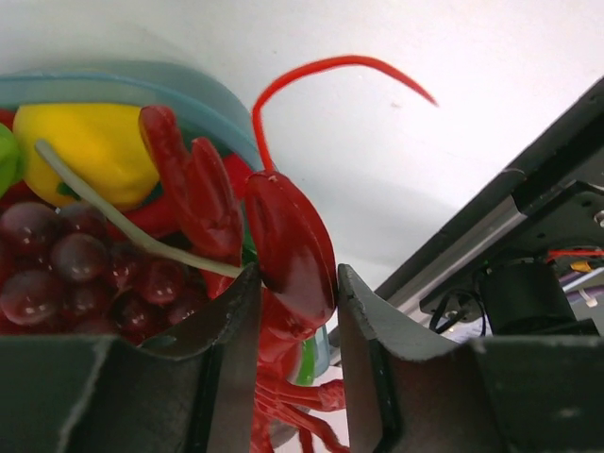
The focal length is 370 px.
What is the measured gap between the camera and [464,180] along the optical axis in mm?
265

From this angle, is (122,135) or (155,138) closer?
(155,138)

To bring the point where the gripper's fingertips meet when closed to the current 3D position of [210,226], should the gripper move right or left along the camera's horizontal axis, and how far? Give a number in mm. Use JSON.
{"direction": "left", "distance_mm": 36}

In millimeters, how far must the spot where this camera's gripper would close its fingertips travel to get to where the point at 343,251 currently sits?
192

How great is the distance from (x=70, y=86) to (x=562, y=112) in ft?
0.851

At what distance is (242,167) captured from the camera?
6.94 inches

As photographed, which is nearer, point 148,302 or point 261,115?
point 148,302

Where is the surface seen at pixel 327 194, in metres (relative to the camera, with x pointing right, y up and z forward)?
(0.017, 0.023, 0.284)

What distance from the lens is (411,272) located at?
1.236ft

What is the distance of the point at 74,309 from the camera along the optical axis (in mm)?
145

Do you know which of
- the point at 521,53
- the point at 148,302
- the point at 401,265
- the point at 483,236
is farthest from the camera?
the point at 401,265

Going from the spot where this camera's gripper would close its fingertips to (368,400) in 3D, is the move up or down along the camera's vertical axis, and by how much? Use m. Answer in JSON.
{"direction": "down", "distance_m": 0.021}

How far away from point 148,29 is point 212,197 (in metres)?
0.122

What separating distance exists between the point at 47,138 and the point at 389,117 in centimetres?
18.5

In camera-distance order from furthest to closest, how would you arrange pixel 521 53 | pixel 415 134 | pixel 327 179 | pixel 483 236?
1. pixel 483 236
2. pixel 327 179
3. pixel 415 134
4. pixel 521 53

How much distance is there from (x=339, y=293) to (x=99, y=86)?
0.395 feet

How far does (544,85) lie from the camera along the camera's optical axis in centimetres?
20.9

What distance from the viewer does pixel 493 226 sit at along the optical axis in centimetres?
30.8

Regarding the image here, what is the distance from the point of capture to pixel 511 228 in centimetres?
30.4

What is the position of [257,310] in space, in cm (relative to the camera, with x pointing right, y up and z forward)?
(-1.6, -2.9, 12.4)

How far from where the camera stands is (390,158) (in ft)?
0.832

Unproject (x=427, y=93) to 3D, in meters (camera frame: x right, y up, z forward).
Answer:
(0.072, 0.077, 0.217)

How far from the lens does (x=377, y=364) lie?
0.071 metres

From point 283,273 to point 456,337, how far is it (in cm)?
38.0

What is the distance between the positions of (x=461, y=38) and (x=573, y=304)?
1.064 feet

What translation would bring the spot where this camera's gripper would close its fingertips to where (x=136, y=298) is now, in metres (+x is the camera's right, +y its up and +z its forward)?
(-0.076, -0.017, 0.019)
